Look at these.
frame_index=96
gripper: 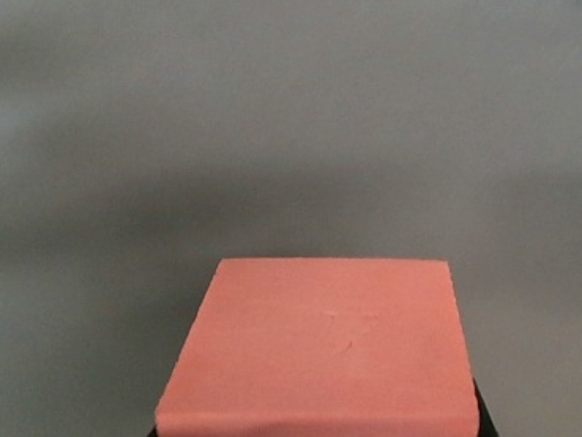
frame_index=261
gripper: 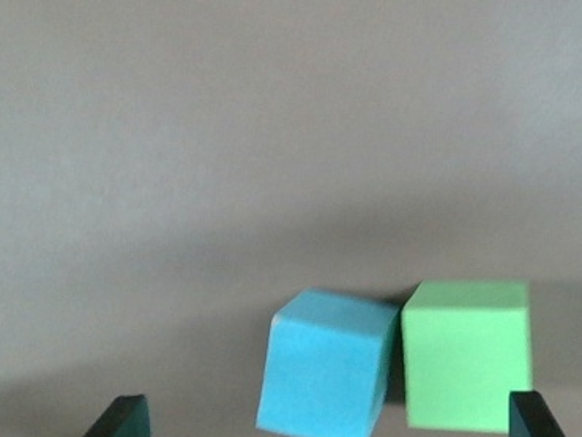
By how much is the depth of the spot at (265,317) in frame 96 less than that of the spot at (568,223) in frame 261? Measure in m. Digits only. 0.175
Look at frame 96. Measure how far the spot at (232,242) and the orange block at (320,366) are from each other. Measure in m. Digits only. 0.205
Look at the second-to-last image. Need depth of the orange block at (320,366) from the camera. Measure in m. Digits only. 0.132
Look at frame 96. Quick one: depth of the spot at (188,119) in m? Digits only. 0.320
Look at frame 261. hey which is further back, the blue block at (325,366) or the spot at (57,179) spot at (57,179)
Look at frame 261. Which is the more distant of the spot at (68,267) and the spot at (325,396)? spot at (68,267)
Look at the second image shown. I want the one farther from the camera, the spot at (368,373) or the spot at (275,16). spot at (275,16)
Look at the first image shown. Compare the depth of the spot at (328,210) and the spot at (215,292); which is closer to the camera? spot at (215,292)
